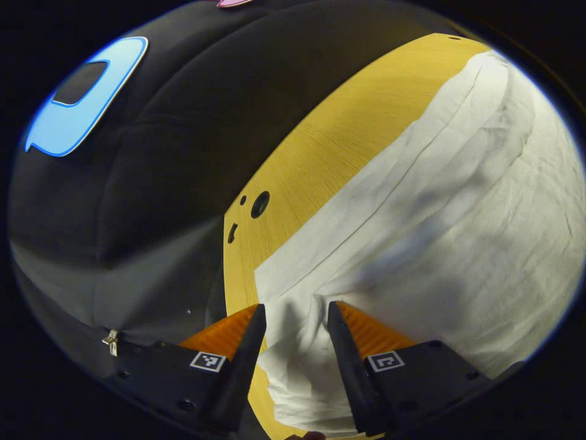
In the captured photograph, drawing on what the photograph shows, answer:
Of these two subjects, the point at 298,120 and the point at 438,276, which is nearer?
the point at 438,276

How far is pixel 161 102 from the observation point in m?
0.238

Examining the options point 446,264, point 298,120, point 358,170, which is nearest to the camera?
point 446,264

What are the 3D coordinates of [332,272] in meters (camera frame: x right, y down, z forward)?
(0.033, 0.050, 0.154)

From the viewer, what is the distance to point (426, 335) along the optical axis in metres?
0.075

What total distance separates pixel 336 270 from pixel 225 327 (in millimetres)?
99

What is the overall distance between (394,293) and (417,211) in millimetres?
66

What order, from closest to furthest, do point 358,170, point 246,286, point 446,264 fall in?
point 446,264 < point 358,170 < point 246,286

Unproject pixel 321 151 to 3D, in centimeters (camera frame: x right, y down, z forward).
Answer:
(3.9, -11.0, 25.7)

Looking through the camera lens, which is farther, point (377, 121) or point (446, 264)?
point (377, 121)

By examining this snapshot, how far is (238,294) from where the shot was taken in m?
0.271

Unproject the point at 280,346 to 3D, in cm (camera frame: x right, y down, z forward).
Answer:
(-1.3, 14.0, 15.5)

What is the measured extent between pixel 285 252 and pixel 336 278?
0.083m

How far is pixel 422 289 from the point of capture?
95 millimetres

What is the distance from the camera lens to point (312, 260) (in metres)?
0.179

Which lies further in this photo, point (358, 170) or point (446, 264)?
point (358, 170)

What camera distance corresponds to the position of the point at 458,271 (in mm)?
81

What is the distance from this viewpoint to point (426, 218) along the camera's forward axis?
0.109 meters

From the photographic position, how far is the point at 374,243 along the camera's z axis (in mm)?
135

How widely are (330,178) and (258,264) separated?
159mm

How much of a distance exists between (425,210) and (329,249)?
3.49 inches

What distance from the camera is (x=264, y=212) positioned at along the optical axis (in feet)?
1.011

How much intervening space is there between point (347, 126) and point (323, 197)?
5.09 inches
